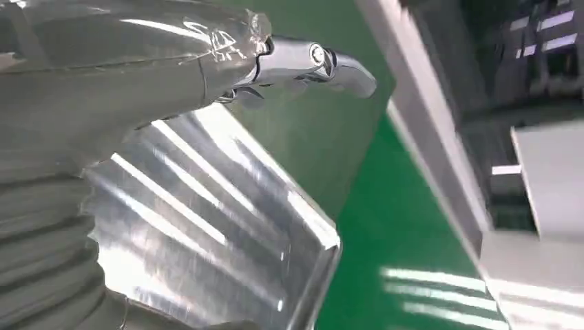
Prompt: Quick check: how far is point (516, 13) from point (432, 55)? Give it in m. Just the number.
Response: 0.62

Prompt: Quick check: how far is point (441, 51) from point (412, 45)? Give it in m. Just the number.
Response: 0.29

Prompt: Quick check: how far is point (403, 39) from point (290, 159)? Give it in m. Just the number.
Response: 2.33

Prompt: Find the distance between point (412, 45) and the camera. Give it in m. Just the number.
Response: 2.41

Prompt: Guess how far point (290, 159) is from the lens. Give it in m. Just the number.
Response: 0.46

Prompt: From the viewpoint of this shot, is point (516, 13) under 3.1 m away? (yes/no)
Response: Yes

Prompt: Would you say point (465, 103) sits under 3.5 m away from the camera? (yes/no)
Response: Yes

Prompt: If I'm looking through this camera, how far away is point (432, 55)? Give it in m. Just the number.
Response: 2.54

